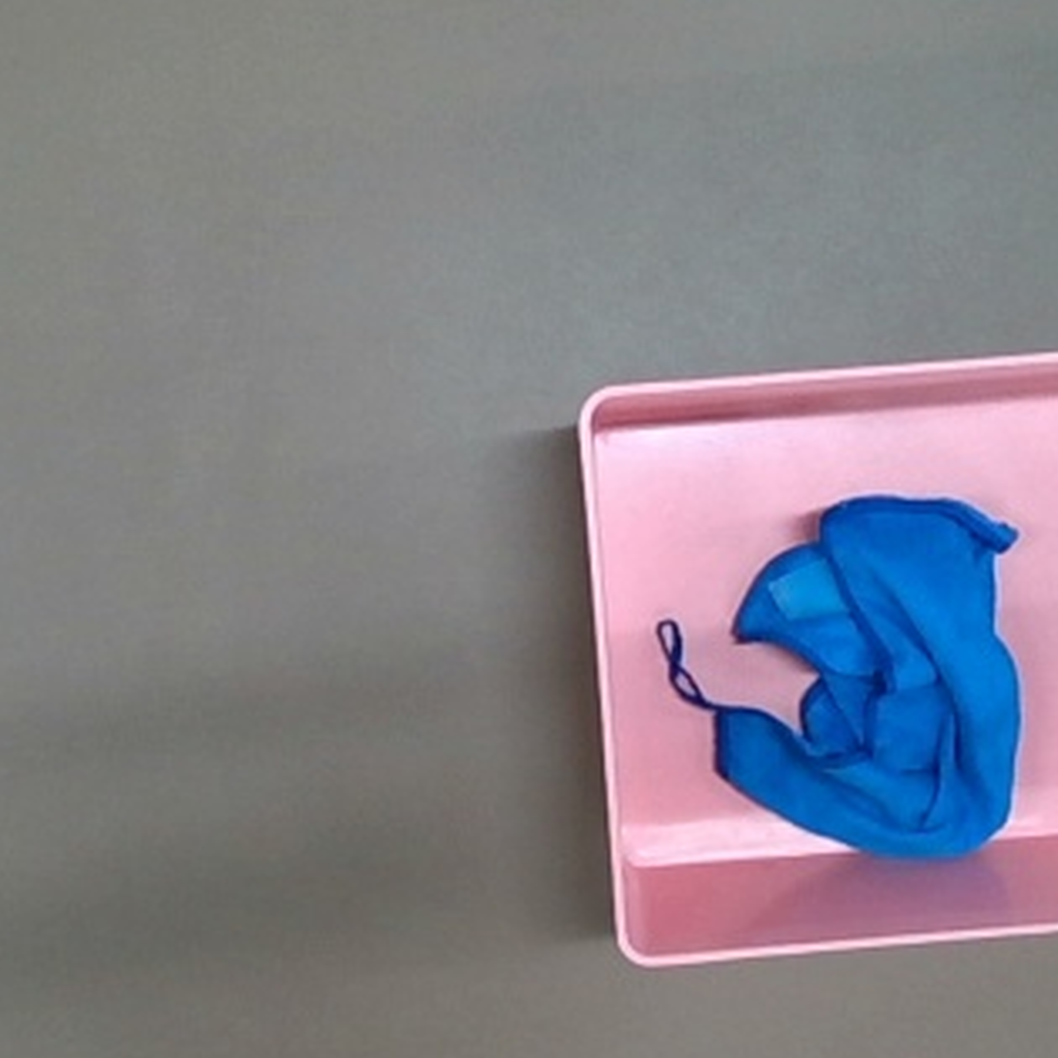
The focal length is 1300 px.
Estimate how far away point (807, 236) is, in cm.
60.1
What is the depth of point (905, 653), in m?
0.600
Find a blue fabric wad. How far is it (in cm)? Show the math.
Position in the image: (895, 764)
Opposite edges: (839, 505), (839, 841)
Apparent size = 841 - 505 = 336 px
True size ≈ 16.0 cm
Distance from the camera = focal length * true size / apparent size = 1300 * 16.0 / 336 = 61.9 cm
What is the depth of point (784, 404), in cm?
61.1
